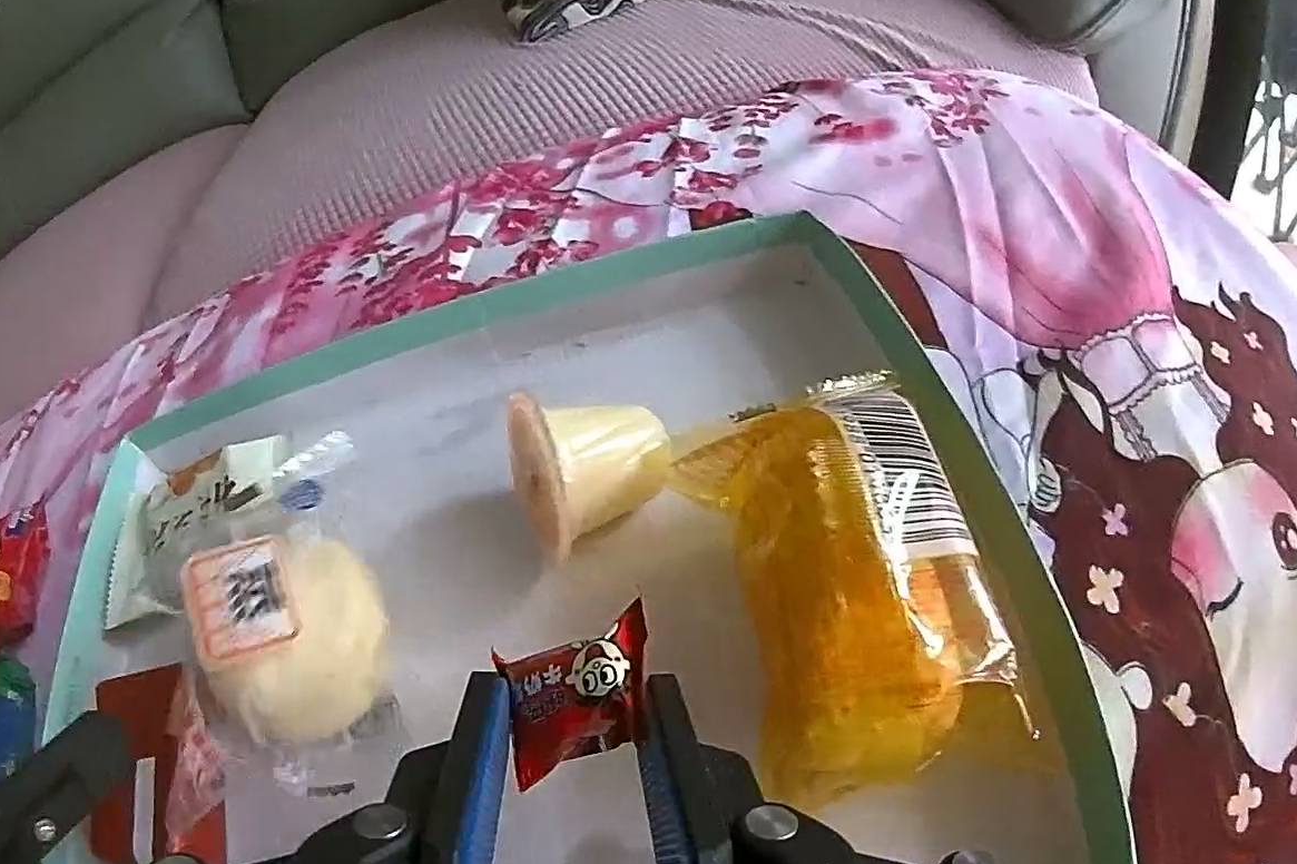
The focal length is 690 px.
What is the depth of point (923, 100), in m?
0.28
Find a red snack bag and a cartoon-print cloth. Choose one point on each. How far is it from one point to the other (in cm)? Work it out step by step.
Red snack bag: pixel (577, 694), depth ≈ 11.4 cm
Cartoon-print cloth: pixel (1052, 287), depth ≈ 19.6 cm
Offset in the image plane ≈ 21.3 cm
Depth offset = 19.6 - 11.4 = 8.2 cm
Total distance = √(offset in the image plane² + depth offset²) = √(21.3² + 8.2²) = 22.8 cm
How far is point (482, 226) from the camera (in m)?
0.31
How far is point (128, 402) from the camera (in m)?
0.33
